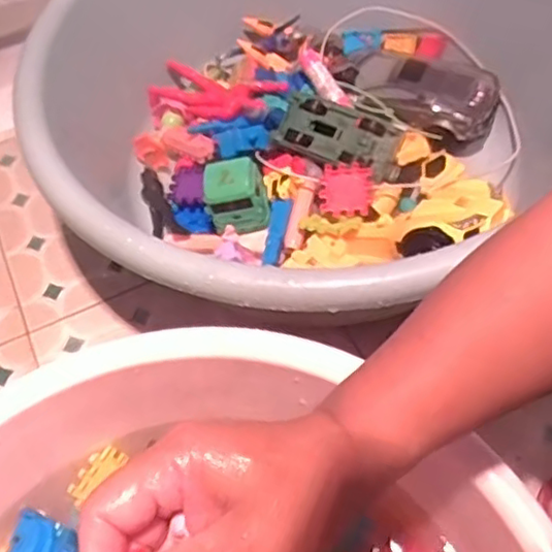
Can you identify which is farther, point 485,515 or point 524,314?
point 485,515

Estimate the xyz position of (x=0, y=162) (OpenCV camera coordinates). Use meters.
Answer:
(-0.357, -0.147, 0.847)

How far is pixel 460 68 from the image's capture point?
0.791 metres

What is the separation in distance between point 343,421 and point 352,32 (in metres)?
0.731

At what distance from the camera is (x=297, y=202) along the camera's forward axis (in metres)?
0.698

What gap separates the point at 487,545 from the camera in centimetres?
45.7

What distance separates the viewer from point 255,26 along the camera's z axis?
2.957ft

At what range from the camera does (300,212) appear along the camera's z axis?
2.269 ft

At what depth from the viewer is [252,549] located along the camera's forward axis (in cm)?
23.6

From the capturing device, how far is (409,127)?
755 mm

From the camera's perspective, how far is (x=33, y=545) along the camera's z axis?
0.494m

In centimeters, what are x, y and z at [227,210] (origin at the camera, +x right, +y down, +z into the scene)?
(-5.2, -6.9, 69.9)

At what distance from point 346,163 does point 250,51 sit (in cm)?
26.3

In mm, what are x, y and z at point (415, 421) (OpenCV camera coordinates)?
(58, 60, 274)

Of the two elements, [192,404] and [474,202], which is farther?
[474,202]

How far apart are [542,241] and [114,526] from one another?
0.214 m

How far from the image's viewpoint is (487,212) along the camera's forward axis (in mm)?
623

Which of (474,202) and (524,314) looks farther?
(474,202)

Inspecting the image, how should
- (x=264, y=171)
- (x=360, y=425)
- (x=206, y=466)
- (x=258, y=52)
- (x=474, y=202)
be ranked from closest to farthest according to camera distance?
(x=206, y=466) → (x=360, y=425) → (x=474, y=202) → (x=264, y=171) → (x=258, y=52)

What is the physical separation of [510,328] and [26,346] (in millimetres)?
552

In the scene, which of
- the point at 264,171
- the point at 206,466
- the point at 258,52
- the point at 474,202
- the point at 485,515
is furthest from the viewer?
the point at 258,52

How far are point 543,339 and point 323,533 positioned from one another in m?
0.131

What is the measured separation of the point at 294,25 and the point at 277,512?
2.482 feet
